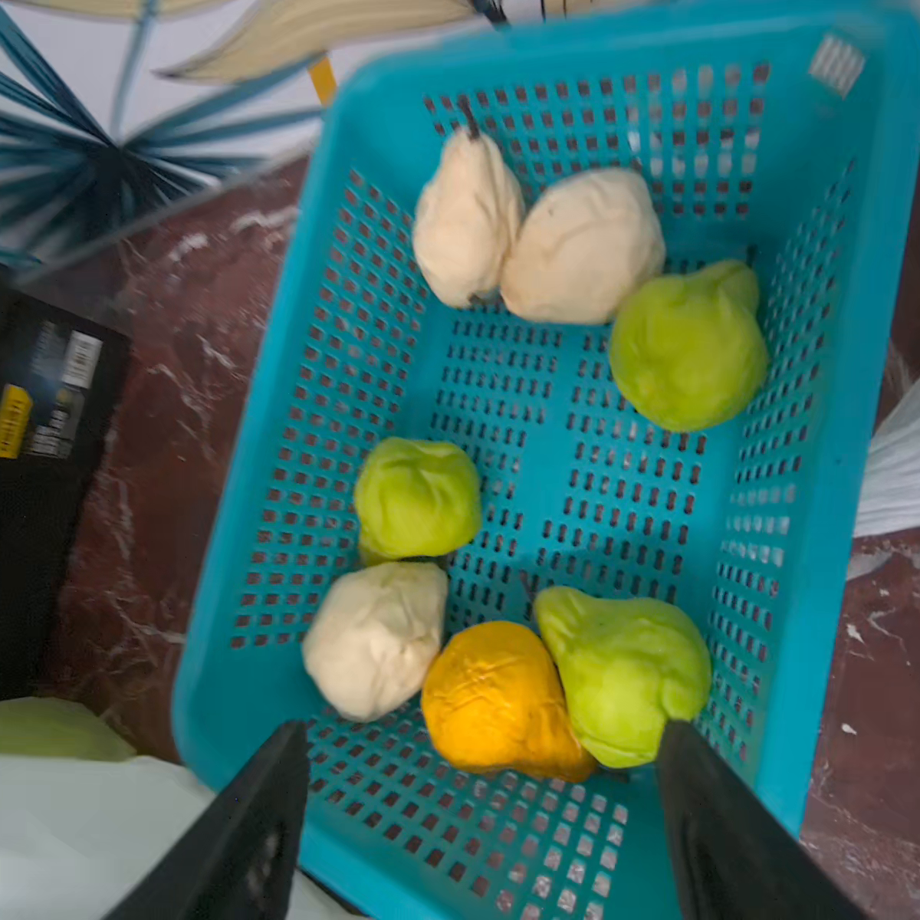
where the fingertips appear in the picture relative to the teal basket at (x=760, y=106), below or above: below
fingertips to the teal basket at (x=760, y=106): 10.0 in
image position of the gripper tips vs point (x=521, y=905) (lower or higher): higher
